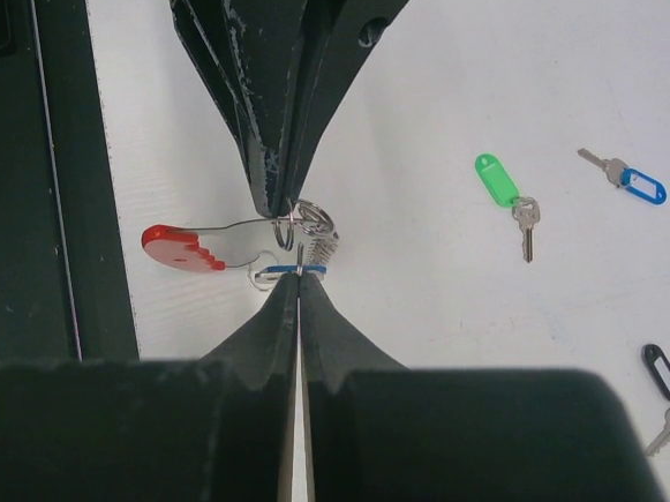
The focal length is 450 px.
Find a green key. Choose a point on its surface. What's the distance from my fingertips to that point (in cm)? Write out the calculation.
Where the fingertips would meet: at (298, 284), depth ≈ 14.9 cm
Green key: at (489, 167), depth ≈ 36.4 cm
Forward = object depth - fingertip depth = 36.4 - 14.9 = 21.5 cm
Right of the fingertips ≈ 15.3 cm
Down from the fingertips ≈ -6.9 cm
Distance = sqrt(forward^2 + right^2 + down^2) = sqrt(21.5^2 + 15.3^2 + (-6.9)^2) = 27.3 cm
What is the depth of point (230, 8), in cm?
9.6
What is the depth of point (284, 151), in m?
0.144
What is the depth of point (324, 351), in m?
0.084
